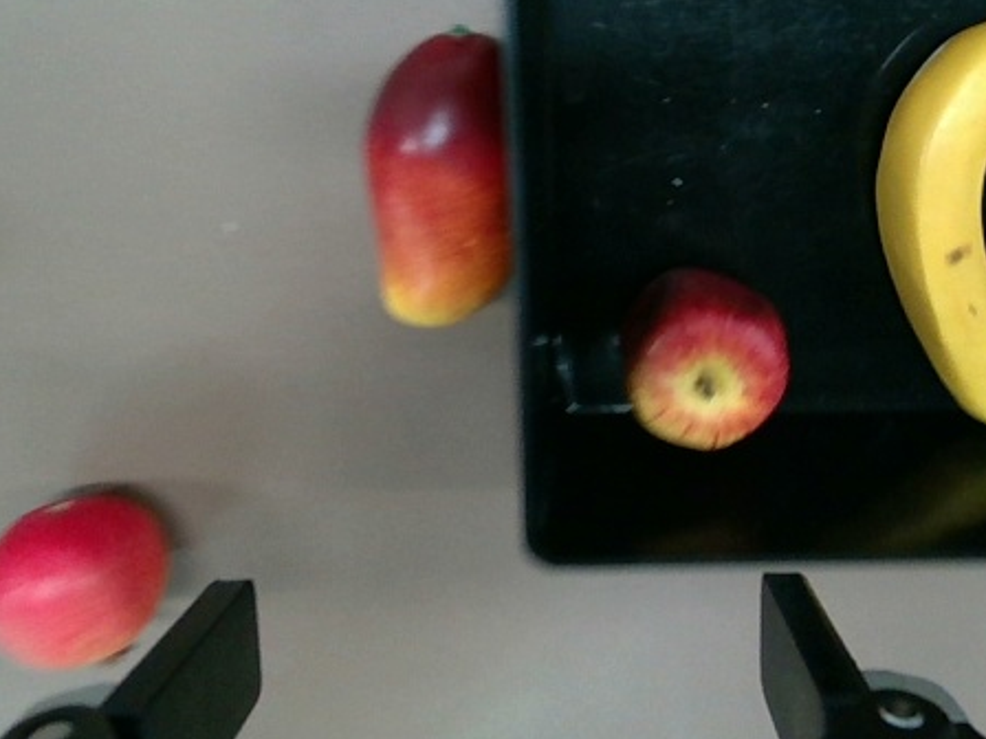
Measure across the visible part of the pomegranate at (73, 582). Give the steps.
True span ~ 7.8 cm
Opposite edges: (73, 493), (73, 667)
Span in pixels = 667 - 493 = 174 px
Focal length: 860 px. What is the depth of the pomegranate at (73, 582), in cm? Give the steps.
Depth = focal length * true span / span in pixels = 860 * 7.8 / 174 = 38.6 cm
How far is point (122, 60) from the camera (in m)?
0.353
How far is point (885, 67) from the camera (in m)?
0.357
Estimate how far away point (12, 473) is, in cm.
42.7
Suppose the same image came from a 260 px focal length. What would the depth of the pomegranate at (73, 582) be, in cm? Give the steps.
Depth = focal length * true span / span in pixels = 260 * 7.8 / 174 = 11.7 cm
